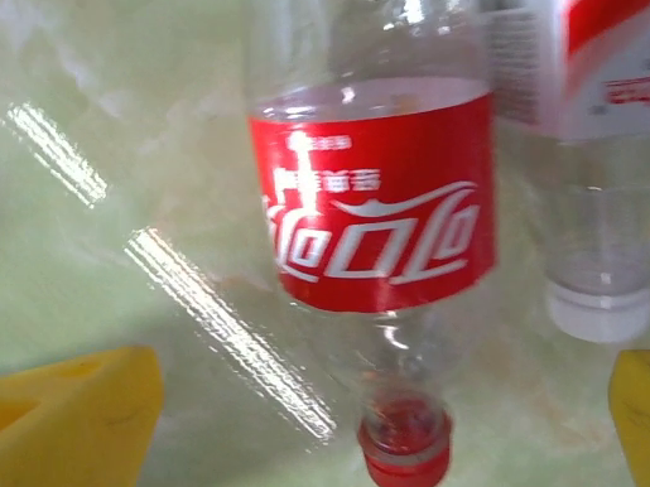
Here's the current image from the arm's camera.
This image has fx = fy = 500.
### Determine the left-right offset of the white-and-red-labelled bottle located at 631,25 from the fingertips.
Right: 5.3 cm.

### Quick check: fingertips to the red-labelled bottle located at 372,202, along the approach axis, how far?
2.3 cm.

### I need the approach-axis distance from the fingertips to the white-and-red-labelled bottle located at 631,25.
4.4 cm.

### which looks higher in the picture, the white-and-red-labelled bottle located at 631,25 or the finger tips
The white-and-red-labelled bottle located at 631,25.

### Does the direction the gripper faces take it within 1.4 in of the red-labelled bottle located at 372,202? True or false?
True.

